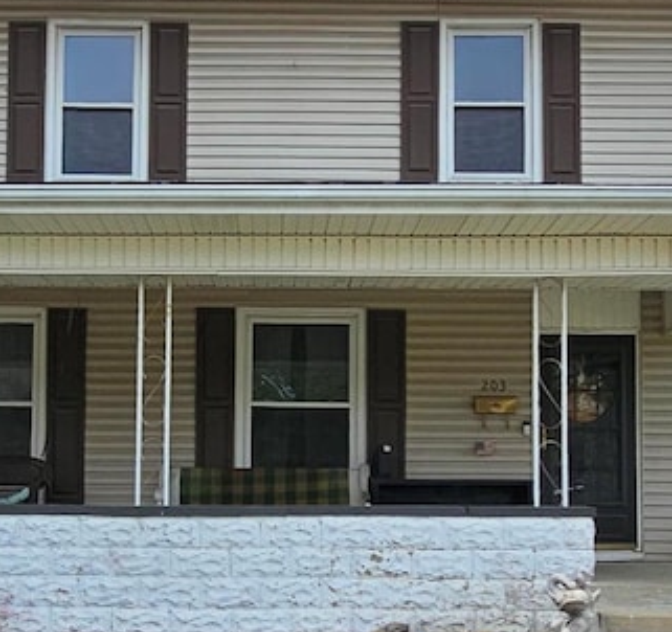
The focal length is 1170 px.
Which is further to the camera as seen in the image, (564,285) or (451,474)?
(451,474)

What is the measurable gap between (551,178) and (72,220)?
4097 millimetres

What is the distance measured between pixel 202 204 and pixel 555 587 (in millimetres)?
3129

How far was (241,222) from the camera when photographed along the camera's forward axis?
7390 millimetres

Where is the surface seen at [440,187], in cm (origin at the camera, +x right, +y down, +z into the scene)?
(62, -76, 699)

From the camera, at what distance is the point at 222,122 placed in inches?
377

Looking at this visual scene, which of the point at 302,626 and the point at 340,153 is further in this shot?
the point at 340,153

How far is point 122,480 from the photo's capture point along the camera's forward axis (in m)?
9.60

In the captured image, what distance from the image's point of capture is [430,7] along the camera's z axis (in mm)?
9665

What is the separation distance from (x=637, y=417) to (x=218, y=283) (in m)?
3.87

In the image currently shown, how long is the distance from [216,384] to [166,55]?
2.73 metres

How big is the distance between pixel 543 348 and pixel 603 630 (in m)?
3.19

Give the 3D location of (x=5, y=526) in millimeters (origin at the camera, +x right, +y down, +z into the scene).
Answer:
(-2075, 1320, 7233)

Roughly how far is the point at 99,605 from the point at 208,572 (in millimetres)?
710

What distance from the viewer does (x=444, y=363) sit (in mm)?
9789

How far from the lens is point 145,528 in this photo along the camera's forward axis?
23.8 ft

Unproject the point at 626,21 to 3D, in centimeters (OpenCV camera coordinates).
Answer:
(239, -242, 980)

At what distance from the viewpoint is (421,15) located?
9.67m

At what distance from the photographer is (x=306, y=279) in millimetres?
8026

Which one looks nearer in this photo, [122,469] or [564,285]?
[564,285]

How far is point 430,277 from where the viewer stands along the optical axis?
7730mm
